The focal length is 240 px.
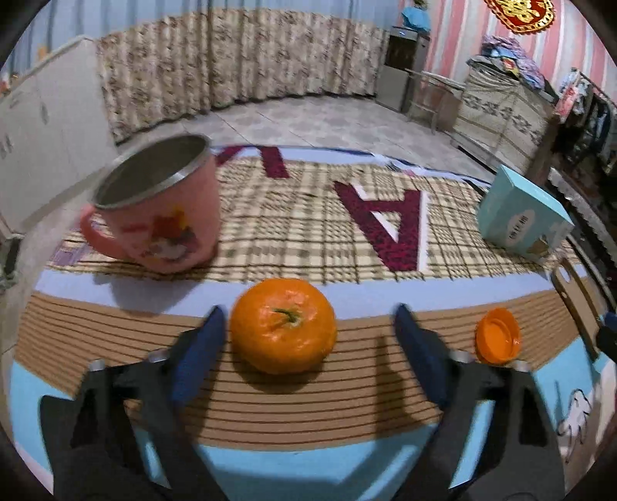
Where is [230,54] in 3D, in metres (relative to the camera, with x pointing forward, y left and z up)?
(1.400, 0.637, 1.548)

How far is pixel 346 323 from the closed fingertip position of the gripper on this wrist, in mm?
24

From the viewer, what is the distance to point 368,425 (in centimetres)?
9.1

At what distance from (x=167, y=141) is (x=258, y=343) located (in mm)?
137

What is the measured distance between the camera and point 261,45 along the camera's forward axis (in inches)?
57.99

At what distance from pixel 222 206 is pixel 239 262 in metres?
0.060

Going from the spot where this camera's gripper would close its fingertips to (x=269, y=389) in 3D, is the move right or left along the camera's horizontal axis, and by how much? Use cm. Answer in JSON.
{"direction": "left", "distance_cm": 1.9}

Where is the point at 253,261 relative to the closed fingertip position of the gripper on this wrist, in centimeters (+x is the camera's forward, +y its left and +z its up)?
(2.2, 3.5, 2.4)

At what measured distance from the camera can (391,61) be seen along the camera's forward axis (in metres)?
1.920

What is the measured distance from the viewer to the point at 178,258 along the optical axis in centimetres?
11.8

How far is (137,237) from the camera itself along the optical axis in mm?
96

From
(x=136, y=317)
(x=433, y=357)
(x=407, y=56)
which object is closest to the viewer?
(x=433, y=357)

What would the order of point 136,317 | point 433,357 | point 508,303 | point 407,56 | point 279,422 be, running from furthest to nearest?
point 407,56 > point 508,303 > point 136,317 > point 279,422 > point 433,357

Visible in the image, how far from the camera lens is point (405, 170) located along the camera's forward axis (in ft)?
0.839

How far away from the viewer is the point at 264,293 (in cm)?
9.7

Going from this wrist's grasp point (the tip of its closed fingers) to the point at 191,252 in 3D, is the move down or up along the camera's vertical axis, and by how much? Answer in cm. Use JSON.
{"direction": "up", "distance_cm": 3.1}

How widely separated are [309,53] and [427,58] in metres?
1.302

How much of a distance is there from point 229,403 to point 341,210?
162mm

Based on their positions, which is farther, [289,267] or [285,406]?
[289,267]

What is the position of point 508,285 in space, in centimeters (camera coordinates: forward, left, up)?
(15.7, -18.1, -3.6)

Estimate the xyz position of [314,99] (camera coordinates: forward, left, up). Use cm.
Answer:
(210.6, -5.9, 148.6)

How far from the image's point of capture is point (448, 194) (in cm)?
23.5

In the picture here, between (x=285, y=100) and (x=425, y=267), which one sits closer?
(x=425, y=267)

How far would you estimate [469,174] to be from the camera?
1.391 meters

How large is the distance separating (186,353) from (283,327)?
0.039 meters

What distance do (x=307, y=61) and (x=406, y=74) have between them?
103.4cm

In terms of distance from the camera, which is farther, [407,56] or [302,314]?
[407,56]
